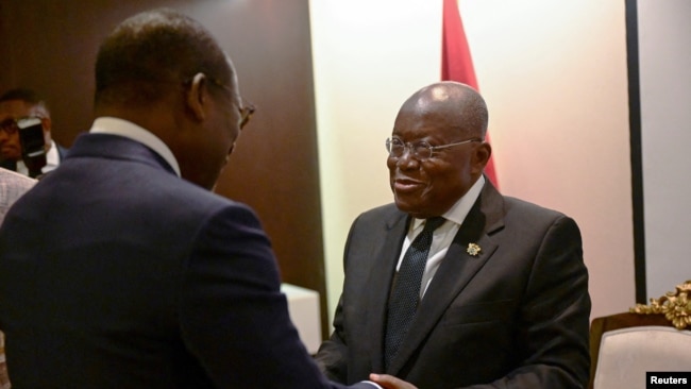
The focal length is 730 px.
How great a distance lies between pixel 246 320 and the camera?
1080 mm

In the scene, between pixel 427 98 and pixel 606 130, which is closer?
pixel 427 98

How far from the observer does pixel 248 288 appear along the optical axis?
42.7 inches

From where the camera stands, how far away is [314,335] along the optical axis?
173 inches

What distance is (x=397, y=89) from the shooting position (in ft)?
13.5

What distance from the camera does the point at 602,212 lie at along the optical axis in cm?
312

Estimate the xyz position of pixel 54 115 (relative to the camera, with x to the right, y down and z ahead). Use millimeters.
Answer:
(-1512, -412, 3809)

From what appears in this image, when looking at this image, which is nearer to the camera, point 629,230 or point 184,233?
point 184,233

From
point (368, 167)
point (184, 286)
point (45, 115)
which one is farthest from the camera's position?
point (368, 167)

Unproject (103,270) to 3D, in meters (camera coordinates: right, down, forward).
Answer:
(-0.36, 0.11, 1.08)

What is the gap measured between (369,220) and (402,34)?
6.94 feet

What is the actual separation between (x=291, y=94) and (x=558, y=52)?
1.73 metres

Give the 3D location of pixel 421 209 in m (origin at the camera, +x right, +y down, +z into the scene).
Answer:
(0.21, 0.04, 1.99)

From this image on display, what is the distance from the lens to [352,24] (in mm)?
4320

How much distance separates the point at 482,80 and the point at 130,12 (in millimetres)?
1944

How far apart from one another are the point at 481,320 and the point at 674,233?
4.57 feet

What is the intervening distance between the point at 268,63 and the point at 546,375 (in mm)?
3036

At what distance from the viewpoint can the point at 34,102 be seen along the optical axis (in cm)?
361

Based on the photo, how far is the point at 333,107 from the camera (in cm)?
445

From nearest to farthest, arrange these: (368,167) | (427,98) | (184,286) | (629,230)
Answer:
(184,286) < (427,98) < (629,230) < (368,167)

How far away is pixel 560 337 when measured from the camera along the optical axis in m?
1.76

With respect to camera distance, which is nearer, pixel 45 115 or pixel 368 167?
pixel 45 115

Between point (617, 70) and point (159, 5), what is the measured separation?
251 centimetres
